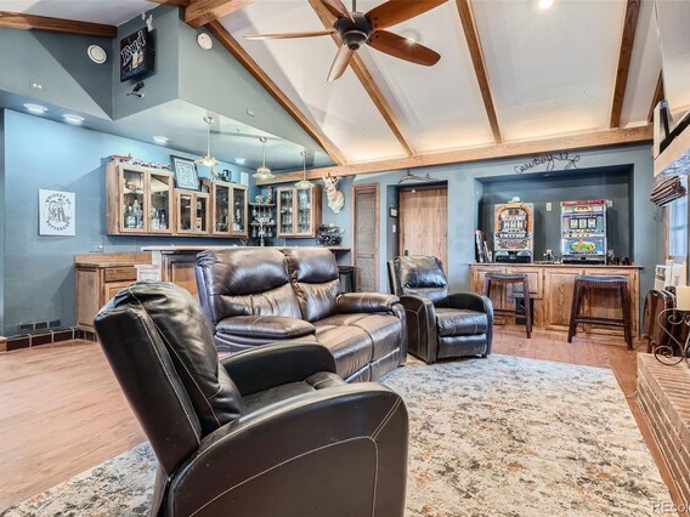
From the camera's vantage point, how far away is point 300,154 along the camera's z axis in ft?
20.9

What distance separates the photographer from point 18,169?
425cm

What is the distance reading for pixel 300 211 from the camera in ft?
23.4

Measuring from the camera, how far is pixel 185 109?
4357 millimetres

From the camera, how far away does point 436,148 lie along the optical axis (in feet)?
19.3

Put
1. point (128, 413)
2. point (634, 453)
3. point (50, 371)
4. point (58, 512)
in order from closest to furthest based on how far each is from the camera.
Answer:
1. point (58, 512)
2. point (634, 453)
3. point (128, 413)
4. point (50, 371)

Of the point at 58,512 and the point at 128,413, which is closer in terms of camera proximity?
the point at 58,512

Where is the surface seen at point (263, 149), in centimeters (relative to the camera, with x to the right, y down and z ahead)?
(-132, -175, 609)

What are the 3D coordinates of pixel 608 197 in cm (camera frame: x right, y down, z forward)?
(356, -83, 518)

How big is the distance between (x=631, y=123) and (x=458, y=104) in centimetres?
201

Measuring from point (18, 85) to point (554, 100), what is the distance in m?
5.85

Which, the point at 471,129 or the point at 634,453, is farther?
the point at 471,129

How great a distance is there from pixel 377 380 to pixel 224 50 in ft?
14.0

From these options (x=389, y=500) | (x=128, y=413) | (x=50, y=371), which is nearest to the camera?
(x=389, y=500)

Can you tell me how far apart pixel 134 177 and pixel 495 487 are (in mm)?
5480

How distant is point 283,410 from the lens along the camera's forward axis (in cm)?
104

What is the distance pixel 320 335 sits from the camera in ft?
8.25

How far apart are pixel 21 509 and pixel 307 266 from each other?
228 centimetres

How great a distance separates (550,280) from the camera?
16.2 ft

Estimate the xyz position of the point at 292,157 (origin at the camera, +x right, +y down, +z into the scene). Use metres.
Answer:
(-0.91, -1.75, 6.53)

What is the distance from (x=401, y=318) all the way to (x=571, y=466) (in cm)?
161

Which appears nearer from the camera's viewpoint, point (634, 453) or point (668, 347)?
point (634, 453)

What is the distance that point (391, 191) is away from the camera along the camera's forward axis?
21.4ft
